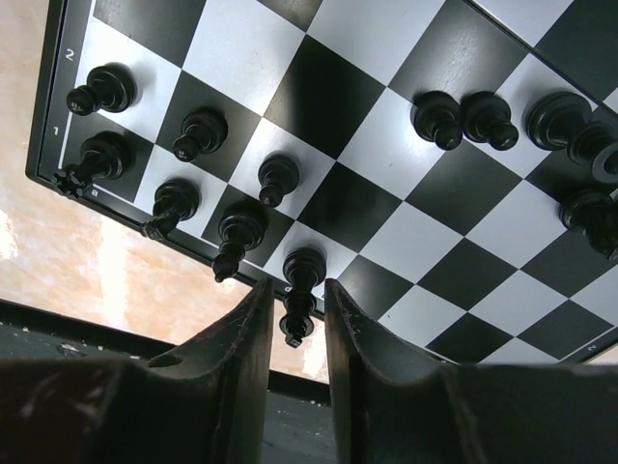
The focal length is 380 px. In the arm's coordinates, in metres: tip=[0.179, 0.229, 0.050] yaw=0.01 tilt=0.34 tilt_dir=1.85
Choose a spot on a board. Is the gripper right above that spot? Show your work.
Board: at (449, 244)
Where the gripper would land: (302, 270)
Error right in the image ≈ 0.061 m
Error up in the image ≈ 0.009 m
Image right, in the arm's axes = (cos(yaw), sin(yaw)) = (cos(0.01), sin(0.01)) = (1.000, 0.010)
Image up, in the arm's axes = (-sin(yaw), cos(yaw)) = (-0.010, 1.000)
Move = error right × image right + error up × image up = 0.061 × (1.000, 0.010) + 0.009 × (-0.010, 1.000) = (0.061, 0.010) m
Goal = tip + move = (0.179, 0.229) + (0.061, 0.010) = (0.240, 0.239) m
Length of the move = √(0.061² + 0.010²) = 0.062 m
Lined up (within 0.02 m)? 0.062 ≥ 0.02, so no
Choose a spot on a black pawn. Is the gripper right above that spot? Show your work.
Black pawn: at (110, 89)
Where the gripper would land: (302, 270)
Error right in the image ≈ -0.066 m
Error up in the image ≈ 0.070 m
Image right, in the arm's axes = (cos(yaw), sin(yaw)) = (cos(0.01), sin(0.01)) = (1.000, 0.010)
Image up, in the arm's axes = (-sin(yaw), cos(yaw)) = (-0.010, 1.000)
Move = error right × image right + error up × image up = -0.066 × (1.000, 0.010) + 0.070 × (-0.010, 1.000) = (-0.067, 0.069) m
Goal = tip + move = (0.179, 0.229) + (-0.067, 0.069) = (0.112, 0.298) m
Length of the move = √((-0.067)² + 0.069²) = 0.096 m
Lined up (within 0.02 m)? 0.096 ≥ 0.02, so no
